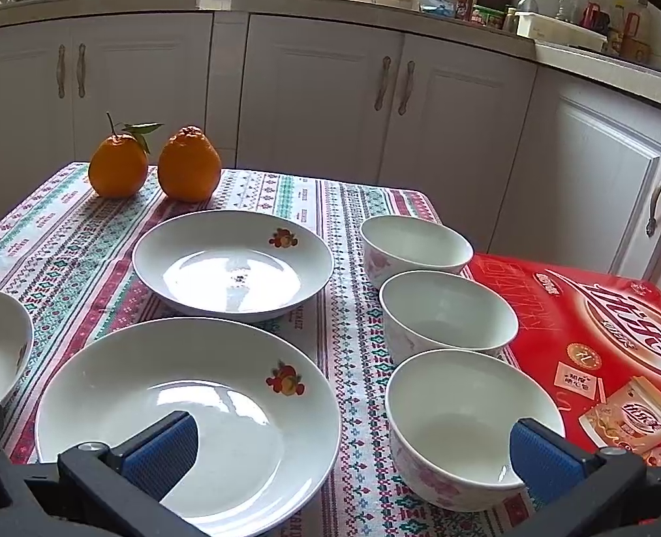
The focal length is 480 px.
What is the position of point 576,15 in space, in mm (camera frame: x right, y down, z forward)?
(758, -820, 1243)

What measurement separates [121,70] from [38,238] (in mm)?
796

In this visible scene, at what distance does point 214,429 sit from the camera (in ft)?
0.95

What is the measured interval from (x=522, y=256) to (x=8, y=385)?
120.0 cm

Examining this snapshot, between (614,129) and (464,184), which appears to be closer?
(614,129)

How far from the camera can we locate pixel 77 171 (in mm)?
639

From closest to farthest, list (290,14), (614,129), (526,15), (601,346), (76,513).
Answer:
1. (76,513)
2. (601,346)
3. (614,129)
4. (290,14)
5. (526,15)

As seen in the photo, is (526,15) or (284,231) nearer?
(284,231)

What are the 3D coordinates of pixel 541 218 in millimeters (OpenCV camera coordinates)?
(525, -131, 1130)

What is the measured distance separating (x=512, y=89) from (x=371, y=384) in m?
1.11

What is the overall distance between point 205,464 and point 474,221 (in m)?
1.25

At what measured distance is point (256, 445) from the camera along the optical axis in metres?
0.28

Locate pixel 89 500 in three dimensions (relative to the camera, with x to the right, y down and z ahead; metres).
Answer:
(-0.042, 0.038, 0.069)

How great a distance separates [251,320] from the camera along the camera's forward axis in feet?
1.21

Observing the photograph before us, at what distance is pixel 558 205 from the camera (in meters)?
1.05

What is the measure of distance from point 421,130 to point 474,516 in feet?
3.69

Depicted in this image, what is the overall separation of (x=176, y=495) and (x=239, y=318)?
149 millimetres

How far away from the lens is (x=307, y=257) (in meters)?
0.47

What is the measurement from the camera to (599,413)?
1.201 feet

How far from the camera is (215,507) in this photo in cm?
23.7

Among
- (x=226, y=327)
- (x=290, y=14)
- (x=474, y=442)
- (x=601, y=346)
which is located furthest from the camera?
(x=290, y=14)

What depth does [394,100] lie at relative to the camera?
3.920 feet

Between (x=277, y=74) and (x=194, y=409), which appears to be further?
(x=277, y=74)
